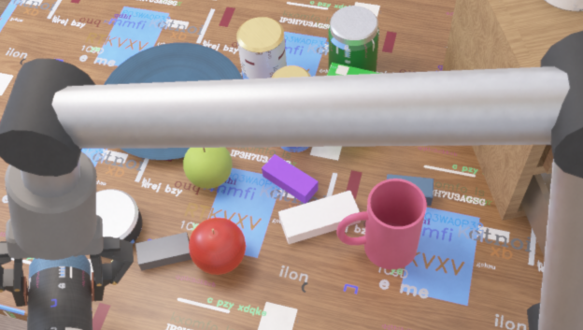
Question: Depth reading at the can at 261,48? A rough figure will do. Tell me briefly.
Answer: About 97cm from the camera.

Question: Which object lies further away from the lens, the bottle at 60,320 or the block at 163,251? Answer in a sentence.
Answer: The block sits farther back.

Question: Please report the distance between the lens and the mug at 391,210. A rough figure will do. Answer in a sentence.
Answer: Its depth is about 92cm.

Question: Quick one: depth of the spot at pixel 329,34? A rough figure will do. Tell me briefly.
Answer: About 101cm from the camera.

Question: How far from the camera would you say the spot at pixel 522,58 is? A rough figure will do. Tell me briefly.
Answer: Roughly 81cm from the viewpoint.

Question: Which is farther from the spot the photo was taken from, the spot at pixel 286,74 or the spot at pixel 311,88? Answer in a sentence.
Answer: The spot at pixel 286,74 lies farther out.

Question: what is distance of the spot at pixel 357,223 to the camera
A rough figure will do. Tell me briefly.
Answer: Looks like 96cm.

